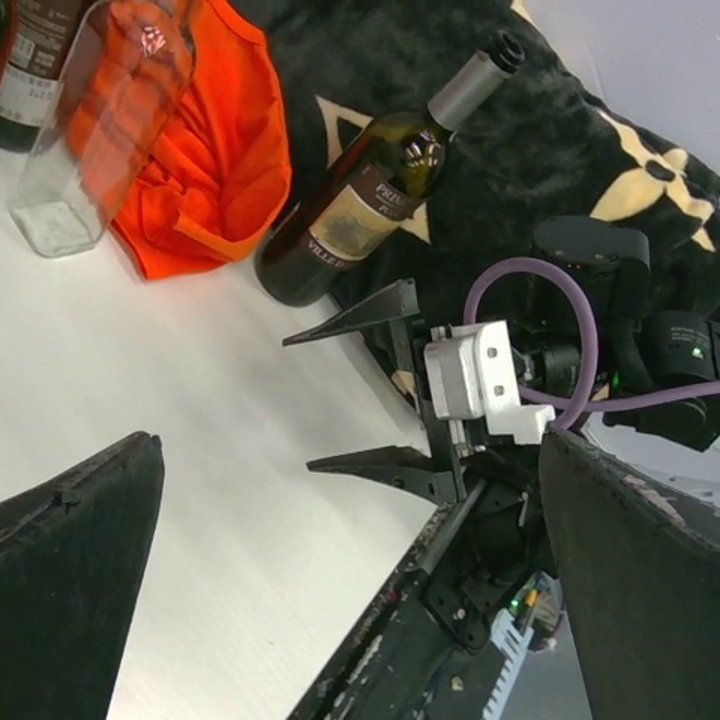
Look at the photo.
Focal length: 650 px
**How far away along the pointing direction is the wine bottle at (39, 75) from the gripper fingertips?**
Projected onto the approach axis, the distance from the fingertips to the wine bottle at (39, 75) comes to 35.9 centimeters.

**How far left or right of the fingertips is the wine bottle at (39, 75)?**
For the fingers to line up with the wine bottle at (39, 75), the hand should shift 21.6 centimeters to the left.

